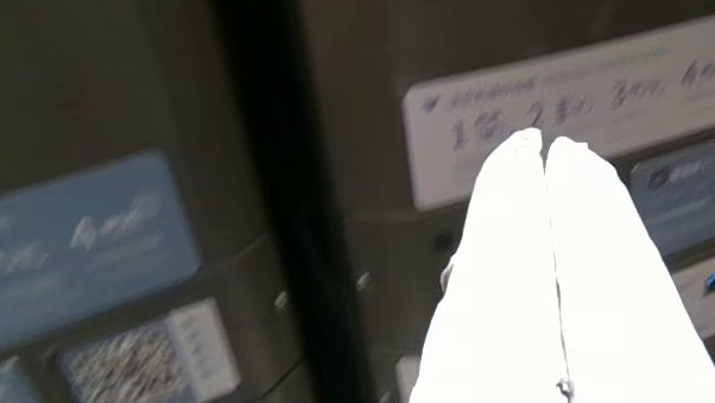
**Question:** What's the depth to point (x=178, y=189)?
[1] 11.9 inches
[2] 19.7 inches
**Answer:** [2]

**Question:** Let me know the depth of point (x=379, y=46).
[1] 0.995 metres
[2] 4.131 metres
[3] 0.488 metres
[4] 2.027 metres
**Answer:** [3]

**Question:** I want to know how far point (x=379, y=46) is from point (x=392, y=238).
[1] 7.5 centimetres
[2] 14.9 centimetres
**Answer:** [2]

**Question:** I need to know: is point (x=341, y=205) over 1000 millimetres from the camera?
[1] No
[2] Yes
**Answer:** [1]

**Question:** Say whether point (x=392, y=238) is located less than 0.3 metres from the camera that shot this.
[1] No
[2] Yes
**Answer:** [1]

